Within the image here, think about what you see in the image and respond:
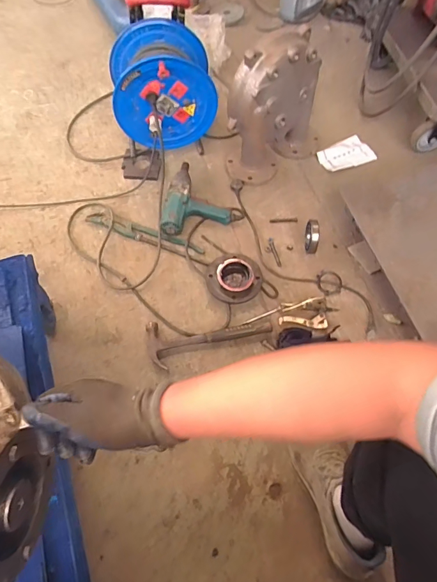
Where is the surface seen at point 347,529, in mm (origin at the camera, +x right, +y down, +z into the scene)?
(233, 433, 684)

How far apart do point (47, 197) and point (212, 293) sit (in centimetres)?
63.4

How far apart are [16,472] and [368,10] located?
208.9 centimetres

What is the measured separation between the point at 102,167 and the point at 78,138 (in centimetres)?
17.3

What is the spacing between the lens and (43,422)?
37.0 centimetres

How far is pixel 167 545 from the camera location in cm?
76.8

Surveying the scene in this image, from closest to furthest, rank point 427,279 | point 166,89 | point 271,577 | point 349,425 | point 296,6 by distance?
1. point 349,425
2. point 271,577
3. point 427,279
4. point 166,89
5. point 296,6

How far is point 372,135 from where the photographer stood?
51.15 inches

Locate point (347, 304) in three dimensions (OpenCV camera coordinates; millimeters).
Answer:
(352, 37, 1027)

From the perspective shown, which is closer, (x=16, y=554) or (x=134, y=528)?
(x=16, y=554)

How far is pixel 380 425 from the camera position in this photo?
302 millimetres

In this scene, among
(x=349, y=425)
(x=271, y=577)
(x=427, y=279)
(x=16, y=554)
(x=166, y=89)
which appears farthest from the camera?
(x=166, y=89)

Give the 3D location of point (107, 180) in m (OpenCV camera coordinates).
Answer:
(-0.364, -0.362, 1.241)

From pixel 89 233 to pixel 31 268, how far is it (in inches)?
12.45

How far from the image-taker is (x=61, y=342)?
968 millimetres

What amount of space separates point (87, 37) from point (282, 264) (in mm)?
1362

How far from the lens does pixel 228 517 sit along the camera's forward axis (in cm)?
79.1

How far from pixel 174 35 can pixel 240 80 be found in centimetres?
25.8

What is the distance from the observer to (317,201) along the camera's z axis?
1.189 m

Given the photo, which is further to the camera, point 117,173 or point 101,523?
point 117,173

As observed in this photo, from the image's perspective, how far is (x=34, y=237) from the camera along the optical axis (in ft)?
3.709

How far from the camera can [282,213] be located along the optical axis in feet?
3.833

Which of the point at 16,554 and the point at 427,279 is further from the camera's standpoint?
the point at 427,279
